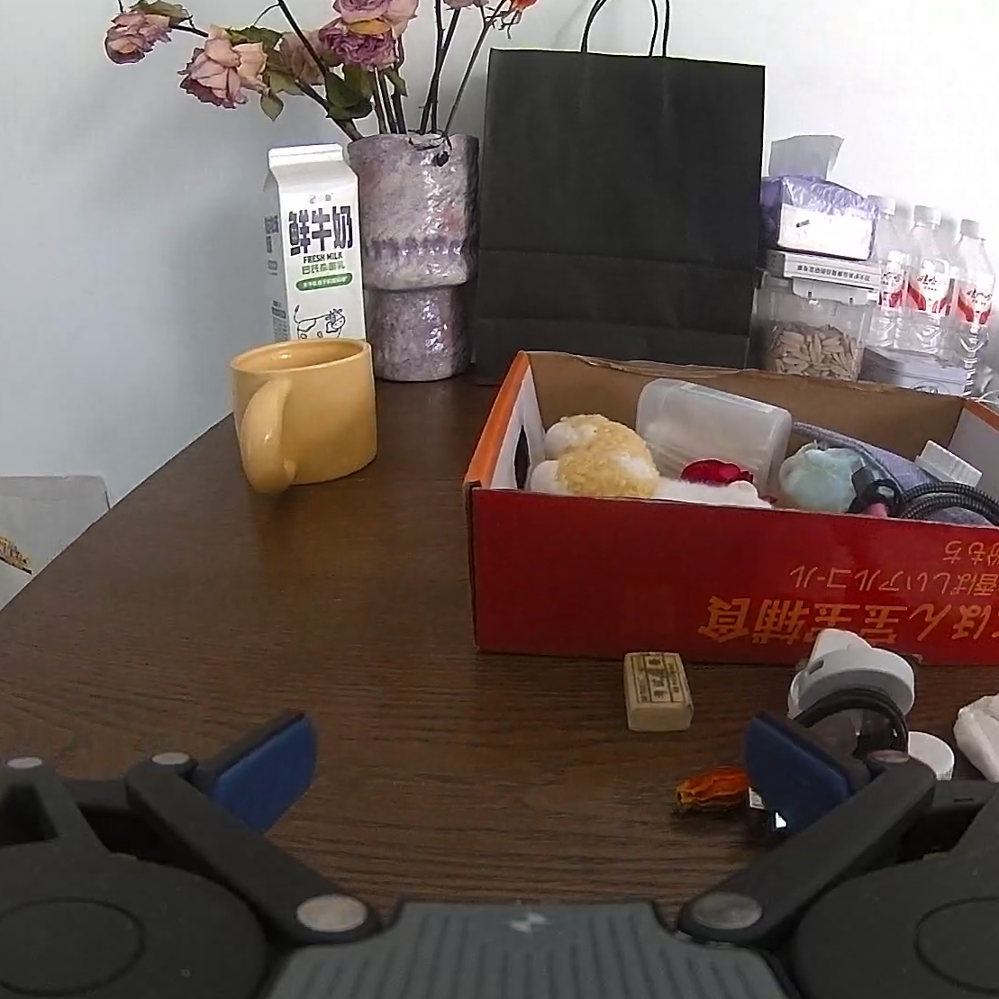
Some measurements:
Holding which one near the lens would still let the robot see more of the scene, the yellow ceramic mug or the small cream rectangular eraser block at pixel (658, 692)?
the small cream rectangular eraser block
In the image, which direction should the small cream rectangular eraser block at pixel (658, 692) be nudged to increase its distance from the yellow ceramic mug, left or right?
right
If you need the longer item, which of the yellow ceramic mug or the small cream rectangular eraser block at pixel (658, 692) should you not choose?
the small cream rectangular eraser block
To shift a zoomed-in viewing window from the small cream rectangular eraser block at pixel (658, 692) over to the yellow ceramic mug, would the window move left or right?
left
